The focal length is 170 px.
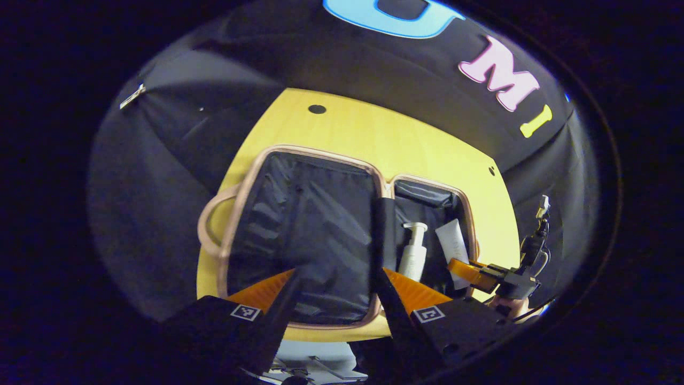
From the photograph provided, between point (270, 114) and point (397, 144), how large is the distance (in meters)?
0.389

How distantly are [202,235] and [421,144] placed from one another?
2.171ft

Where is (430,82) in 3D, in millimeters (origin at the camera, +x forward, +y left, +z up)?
(366, -259, 392)

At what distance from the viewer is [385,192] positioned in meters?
0.305

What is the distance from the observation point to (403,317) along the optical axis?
0.072 meters

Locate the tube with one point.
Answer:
[453,243]

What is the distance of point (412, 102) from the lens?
1.582ft

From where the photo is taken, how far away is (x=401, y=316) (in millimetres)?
76

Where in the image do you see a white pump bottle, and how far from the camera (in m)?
(412, 251), 0.298 m

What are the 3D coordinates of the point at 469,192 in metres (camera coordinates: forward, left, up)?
(0.517, -0.453, 0.016)

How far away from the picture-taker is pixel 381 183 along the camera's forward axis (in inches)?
12.22

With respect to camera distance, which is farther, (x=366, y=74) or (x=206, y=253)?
(x=366, y=74)

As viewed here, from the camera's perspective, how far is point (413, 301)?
0.084 metres

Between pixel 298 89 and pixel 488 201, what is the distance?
898 millimetres

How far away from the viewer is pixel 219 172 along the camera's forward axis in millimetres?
466

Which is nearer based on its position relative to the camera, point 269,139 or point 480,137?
point 269,139

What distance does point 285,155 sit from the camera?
30.0 cm

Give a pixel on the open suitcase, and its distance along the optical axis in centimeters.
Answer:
[315,153], 30.8 centimeters

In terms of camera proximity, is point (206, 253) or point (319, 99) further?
point (319, 99)

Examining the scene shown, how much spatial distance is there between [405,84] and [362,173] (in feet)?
1.245
